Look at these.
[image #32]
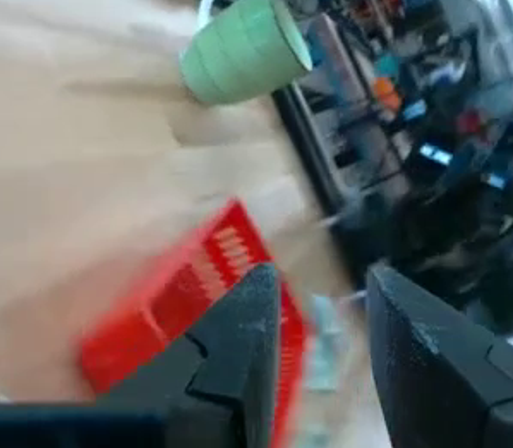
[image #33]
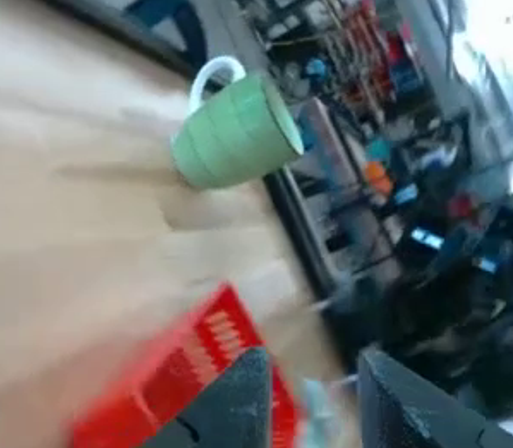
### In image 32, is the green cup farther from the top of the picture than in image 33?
No.

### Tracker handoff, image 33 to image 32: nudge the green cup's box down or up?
Up.

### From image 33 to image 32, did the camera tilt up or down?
Down.

